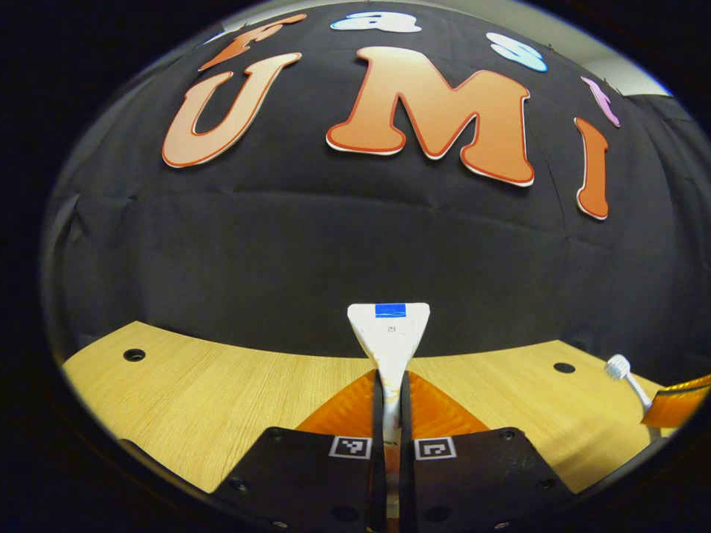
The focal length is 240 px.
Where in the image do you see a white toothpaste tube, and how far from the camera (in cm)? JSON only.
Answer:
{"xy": [388, 326], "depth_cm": 14.1}

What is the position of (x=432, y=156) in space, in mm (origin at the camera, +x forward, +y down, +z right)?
(342, -210, 122)

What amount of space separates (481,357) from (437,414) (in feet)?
1.455

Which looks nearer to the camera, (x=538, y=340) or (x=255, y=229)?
(x=255, y=229)

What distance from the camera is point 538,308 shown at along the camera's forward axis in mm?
411

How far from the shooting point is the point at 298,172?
36.1 centimetres

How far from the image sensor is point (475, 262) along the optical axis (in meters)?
0.387

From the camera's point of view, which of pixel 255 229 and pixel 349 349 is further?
pixel 349 349

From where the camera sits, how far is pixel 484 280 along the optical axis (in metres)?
0.396

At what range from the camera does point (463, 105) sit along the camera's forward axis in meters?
0.309

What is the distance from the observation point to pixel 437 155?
34.1 centimetres

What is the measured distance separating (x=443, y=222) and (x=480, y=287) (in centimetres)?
15.9

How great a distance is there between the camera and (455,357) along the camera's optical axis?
0.434 metres

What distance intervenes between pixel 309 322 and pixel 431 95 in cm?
52.8

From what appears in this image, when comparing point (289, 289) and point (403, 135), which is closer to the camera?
point (403, 135)

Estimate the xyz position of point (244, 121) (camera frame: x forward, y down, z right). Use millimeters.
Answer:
(334, -310, -224)

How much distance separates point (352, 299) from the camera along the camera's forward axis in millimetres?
410

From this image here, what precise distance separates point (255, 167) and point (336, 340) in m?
0.389
